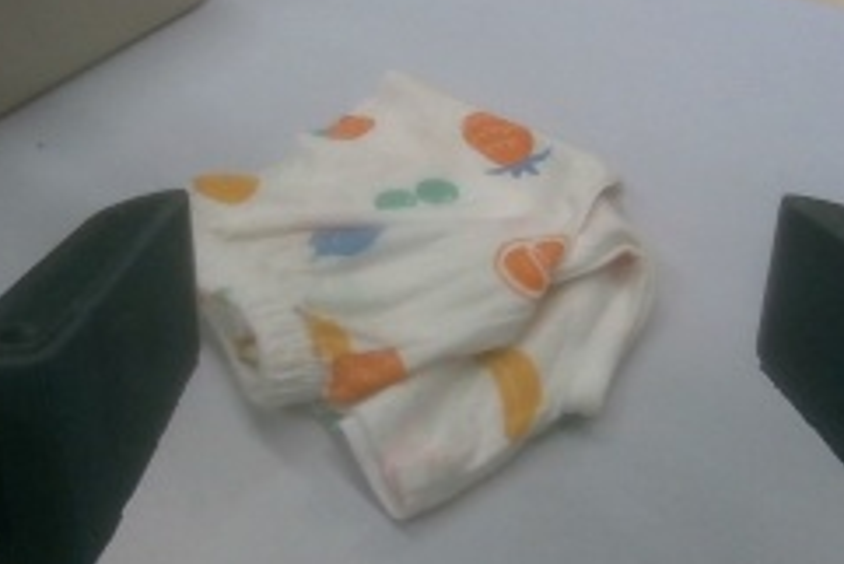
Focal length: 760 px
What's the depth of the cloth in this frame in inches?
9.6 inches
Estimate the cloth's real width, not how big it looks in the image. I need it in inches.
5.7 inches
